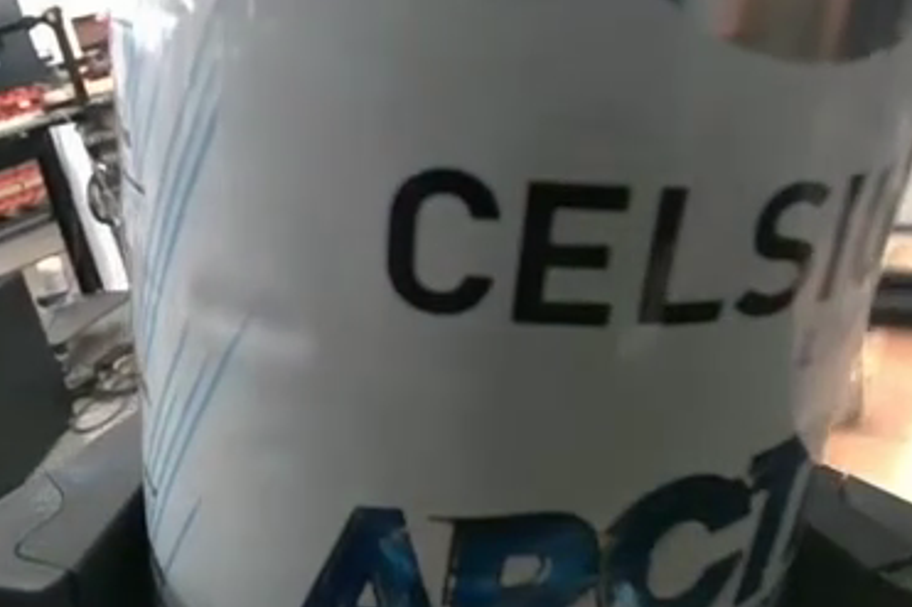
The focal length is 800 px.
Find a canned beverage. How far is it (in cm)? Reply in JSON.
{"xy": [527, 55], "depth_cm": 4.7}
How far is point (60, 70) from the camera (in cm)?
335.0
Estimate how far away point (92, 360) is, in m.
3.124
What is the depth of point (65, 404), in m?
2.692
